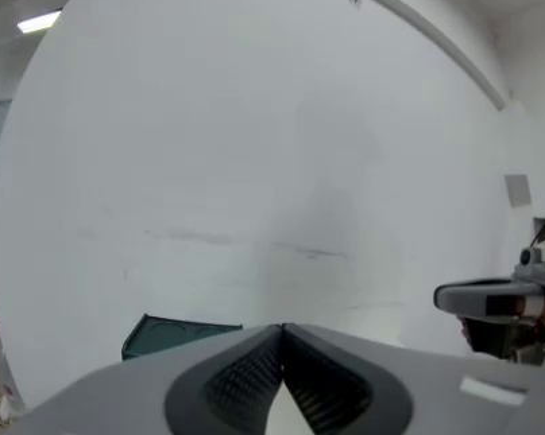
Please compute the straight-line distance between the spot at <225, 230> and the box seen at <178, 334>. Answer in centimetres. 25.2
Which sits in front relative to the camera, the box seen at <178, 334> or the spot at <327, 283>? box seen at <178, 334>
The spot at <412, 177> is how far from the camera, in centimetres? 57.7
